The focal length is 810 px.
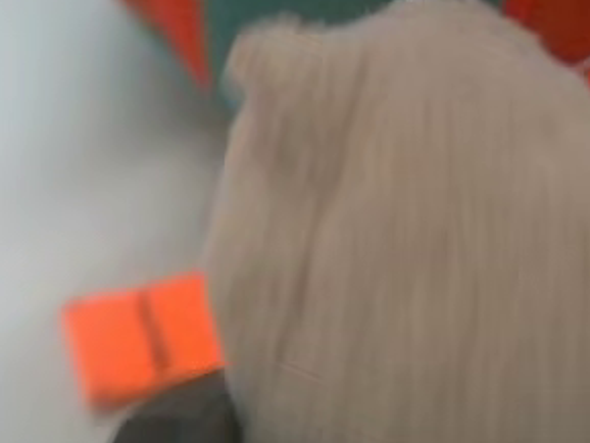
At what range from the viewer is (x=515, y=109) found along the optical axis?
0.278 feet

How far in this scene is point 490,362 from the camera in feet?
0.238

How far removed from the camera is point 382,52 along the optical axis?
0.090 meters

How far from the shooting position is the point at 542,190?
79 mm

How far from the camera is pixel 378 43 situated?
0.297 ft

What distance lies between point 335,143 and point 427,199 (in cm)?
1.2

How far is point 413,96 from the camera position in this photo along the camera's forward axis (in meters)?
0.087

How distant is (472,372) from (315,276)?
0.72 inches

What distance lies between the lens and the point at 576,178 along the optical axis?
8.0 cm

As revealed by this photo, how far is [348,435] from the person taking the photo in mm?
75

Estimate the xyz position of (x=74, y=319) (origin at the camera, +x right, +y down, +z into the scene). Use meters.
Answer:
(-0.043, 0.019, 0.162)

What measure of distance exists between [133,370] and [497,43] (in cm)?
9.5

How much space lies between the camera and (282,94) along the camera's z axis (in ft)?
0.289

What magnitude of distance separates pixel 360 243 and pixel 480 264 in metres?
0.012

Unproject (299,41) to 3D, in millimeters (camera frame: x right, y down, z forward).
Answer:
(1, -19, 91)

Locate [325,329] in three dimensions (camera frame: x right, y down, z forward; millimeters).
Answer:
(3, 11, 78)
